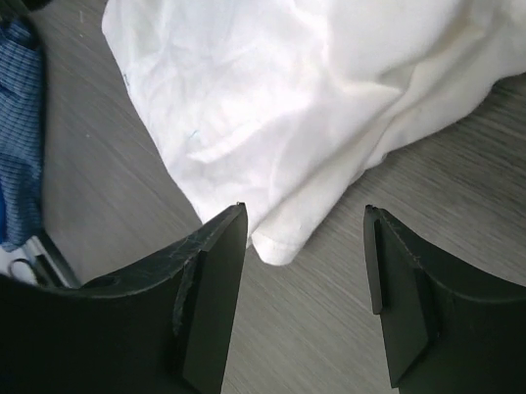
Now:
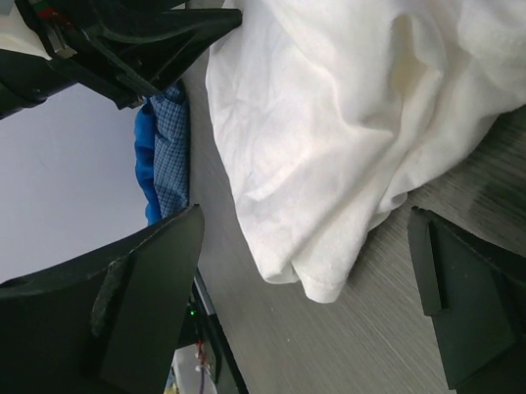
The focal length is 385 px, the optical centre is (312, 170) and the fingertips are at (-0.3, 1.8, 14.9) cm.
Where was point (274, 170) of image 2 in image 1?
[232, 128]
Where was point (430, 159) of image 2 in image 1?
[430, 116]
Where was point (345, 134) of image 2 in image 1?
[335, 90]
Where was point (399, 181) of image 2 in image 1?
[393, 138]
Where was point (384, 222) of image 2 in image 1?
[357, 181]
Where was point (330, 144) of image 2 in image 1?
[315, 100]
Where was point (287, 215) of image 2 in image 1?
[260, 175]
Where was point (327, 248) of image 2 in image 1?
[301, 207]
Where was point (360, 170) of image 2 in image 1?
[359, 126]
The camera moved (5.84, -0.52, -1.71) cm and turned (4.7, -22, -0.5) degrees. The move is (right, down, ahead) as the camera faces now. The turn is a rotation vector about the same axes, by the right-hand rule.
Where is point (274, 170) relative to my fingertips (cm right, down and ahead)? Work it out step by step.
Match in image 1: (232, 128)
Lens distortion: small
With the camera's turn undone = (232, 128) rotated by (-4.7, 22, 0.5) degrees = (382, 160)
Parallax in x = 382 - 274 = 108 px
Pixels from centre = 382 - 312 = 70 px
Depth = (focal length × move right - pixels from centre × move ahead) / parallax = (385 × 5.84 - 70 × (-1.71)) / 108 = (2248.4 - (-119.7)) / 108 = 2368.1 / 108 = 21.9 cm
Right of the camera = (x - centre x) × depth / focal length = (274 - 312) × 21.9 / 385 = -2.2 cm
Down from the camera = (y - centre y) × depth / focal length = (170 - 170) × 21.9 / 385 = 0.0 cm
From the fingertips = (right, down, depth) - fingertips = (-2.2, 0.0, 21.9) - (-0.3, 1.8, 14.9) = (-1.9, -1.8, 7.0) cm
If I closed now, would that point be between the fingertips? no
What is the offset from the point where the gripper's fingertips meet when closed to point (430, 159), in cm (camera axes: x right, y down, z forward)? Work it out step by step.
Match in image 1: (430, 116)
Lens distortion: small
With the camera's turn undone = (430, 116) rotated by (-4.7, 22, 0.5) degrees = (622, 142)
Parallax in x = 622 - 430 = 192 px
Pixels from centre = 622 - 312 = 310 px
Depth = (focal length × move right - pixels from centre × move ahead) / parallax = (385 × 5.84 - 310 × (-1.71)) / 192 = (2248.4 - (-530.1)) / 192 = 2778.5 / 192 = 14.5 cm
Right of the camera = (x - centre x) × depth / focal length = (430 - 312) × 14.5 / 385 = 4.4 cm
Down from the camera = (y - centre y) × depth / focal length = (159 - 170) × 14.5 / 385 = -0.4 cm
From the fingertips = (right, down, depth) - fingertips = (4.4, -0.4, 14.5) - (-0.3, 1.8, 14.9) = (4.7, -2.2, -0.4) cm
If I closed now, would that point be between the fingertips? maybe
